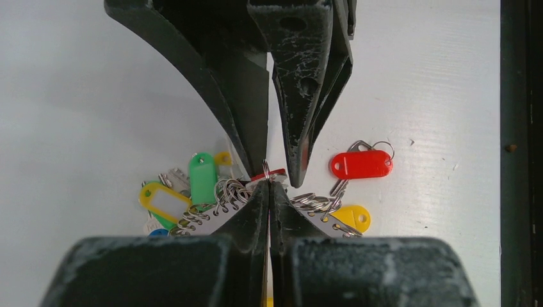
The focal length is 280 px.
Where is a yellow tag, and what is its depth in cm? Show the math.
Position in the image: (351, 217)
Opposite edges: (341, 207), (370, 224)
Span in pixels = √((370 - 341)² + (224 - 207)²) = 34 px
True span ≈ 2.5 cm
Depth = focal length × true span / span in pixels = 280 × 2.5 / 34 = 20.6 cm
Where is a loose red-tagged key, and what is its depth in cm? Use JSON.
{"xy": [360, 164], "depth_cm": 22.1}
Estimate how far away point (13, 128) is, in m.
0.257
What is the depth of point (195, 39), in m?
0.100
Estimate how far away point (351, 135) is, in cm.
23.4
